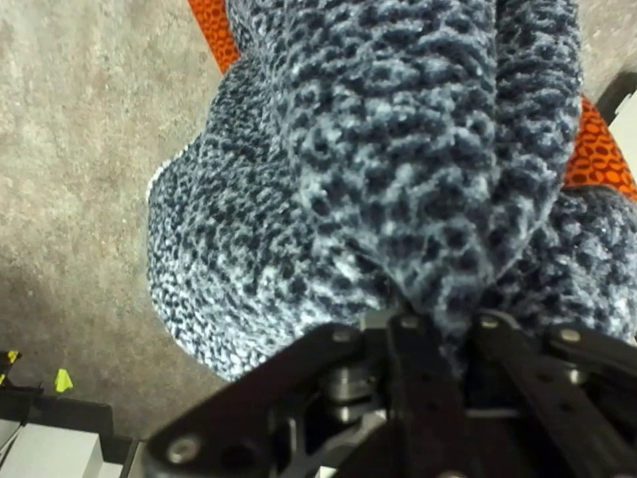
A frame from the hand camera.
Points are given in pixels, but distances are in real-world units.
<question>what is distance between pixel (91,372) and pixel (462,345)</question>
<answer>2.65 meters</answer>
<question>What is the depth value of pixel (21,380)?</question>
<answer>2.54 meters</answer>
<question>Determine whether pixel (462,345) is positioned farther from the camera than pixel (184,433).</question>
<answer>yes</answer>
